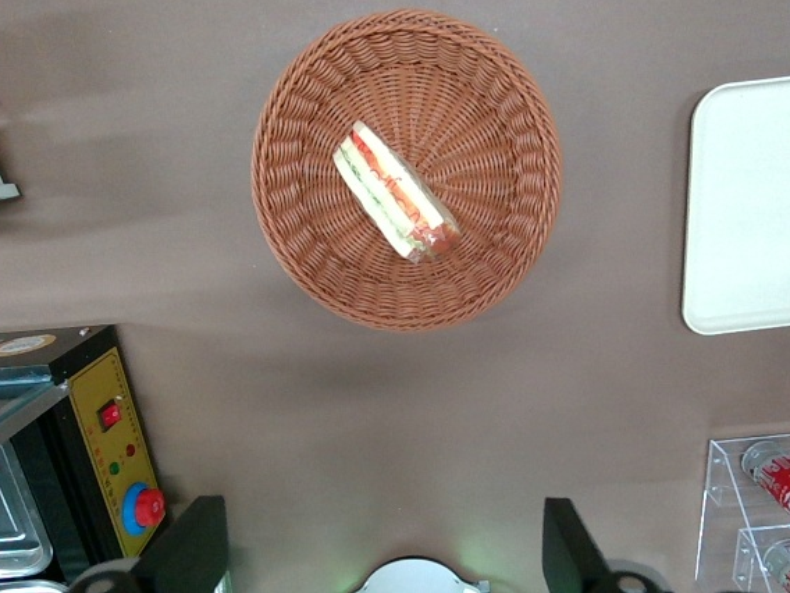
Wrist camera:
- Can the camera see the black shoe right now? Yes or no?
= no
- What is the vertical displacement of the sandwich seen at <397, 194> from the gripper axis in the gripper's frame, in centimeters? Number only. Positive means up. If it isn't there, say "NOT_FOUND".
= 12.0
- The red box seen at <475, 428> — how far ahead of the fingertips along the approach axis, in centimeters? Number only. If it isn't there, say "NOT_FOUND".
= NOT_FOUND
- left/right + up/down from the tool axis to the basket seen at <299, 256>
In centimeters, please. Number only. Use signs: + is left and up. If it isn't there, say "NOT_FOUND".
= [11.5, 6.5]
